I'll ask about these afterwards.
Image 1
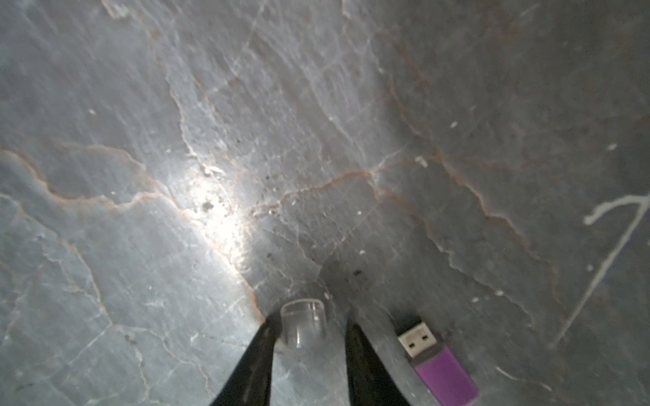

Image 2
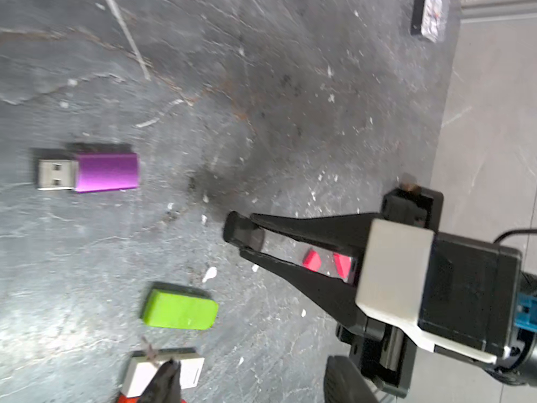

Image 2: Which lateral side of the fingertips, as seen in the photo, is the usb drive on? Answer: Left.
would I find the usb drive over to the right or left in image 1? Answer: Right.
